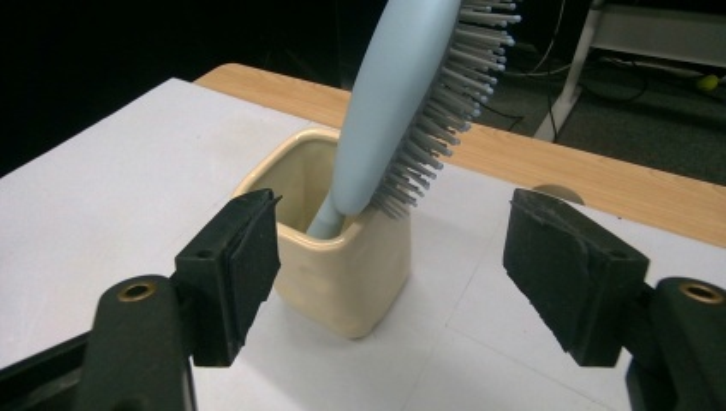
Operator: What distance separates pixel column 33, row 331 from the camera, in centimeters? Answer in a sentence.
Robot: The z-distance from the camera to pixel column 33, row 331 is 28.5 cm.
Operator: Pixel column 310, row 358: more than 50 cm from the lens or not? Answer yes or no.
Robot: no
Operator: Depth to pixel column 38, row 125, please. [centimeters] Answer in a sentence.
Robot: The distance between the lens and pixel column 38, row 125 is 92.4 cm.
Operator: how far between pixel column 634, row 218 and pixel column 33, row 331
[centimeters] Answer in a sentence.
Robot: The direct distance between pixel column 634, row 218 and pixel column 33, row 331 works out to 49.3 cm.
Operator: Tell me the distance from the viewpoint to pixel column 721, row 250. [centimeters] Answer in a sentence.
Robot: From the viewpoint of this photo, pixel column 721, row 250 is 26.4 cm away.
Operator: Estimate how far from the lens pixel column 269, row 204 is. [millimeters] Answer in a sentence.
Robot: Pixel column 269, row 204 is at a depth of 94 mm.
